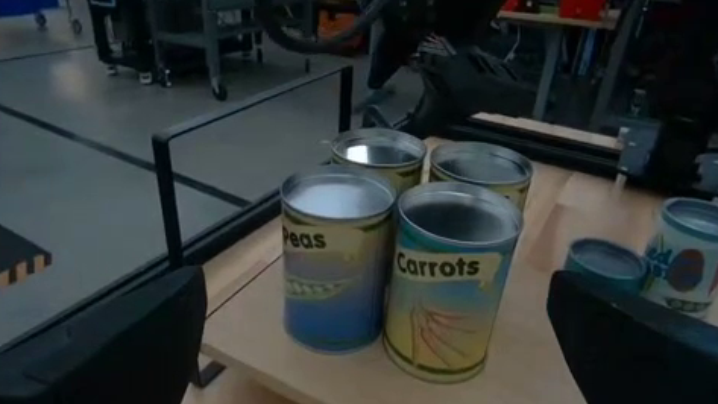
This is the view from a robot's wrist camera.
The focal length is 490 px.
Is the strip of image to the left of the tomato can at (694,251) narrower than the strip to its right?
no

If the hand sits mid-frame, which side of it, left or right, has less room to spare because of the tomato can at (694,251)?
right

